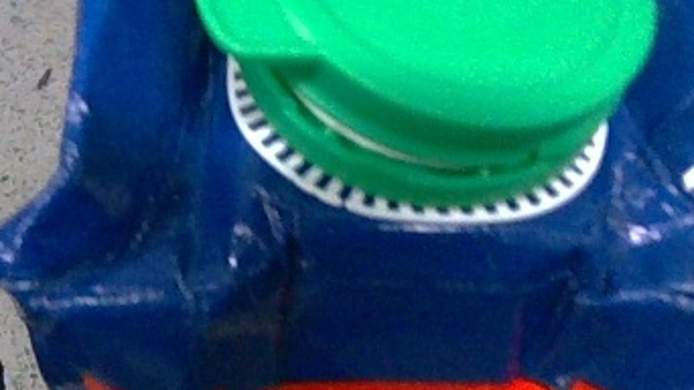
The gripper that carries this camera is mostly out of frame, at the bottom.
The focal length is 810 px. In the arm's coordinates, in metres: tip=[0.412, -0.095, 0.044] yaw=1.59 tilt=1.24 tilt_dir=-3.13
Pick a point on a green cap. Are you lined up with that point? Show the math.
Green cap: pixel (431, 3)
Spot straight below the gripper: (341, 374)
Error right in the picture ≈ -0.002 m
Error up in the picture ≈ -0.006 m, ignoring height (the point only appears above the landing spot because of the viewpoint)
Picture right, in the arm's axes = (cos(yaw), sin(yaw)) = (cos(1.59), sin(1.59)) = (-0.019, 1.000)
Picture up, in the arm's axes = (-sin(yaw), cos(yaw)) = (-1.000, -0.019)
Move = error right · picture right + error up · picture up = -0.002 · (-0.019, 1.000) + (-0.006) · (-1.000, -0.019) = (0.006, -0.002) m
Goal = tip + move = (0.412, -0.095) + (0.006, -0.002) = (0.418, -0.097) m
Distance to move = √(0.006² + (-0.002)²) = 0.006 m
Lined up (within 0.02 m)? 0.006 < 0.02, so yes
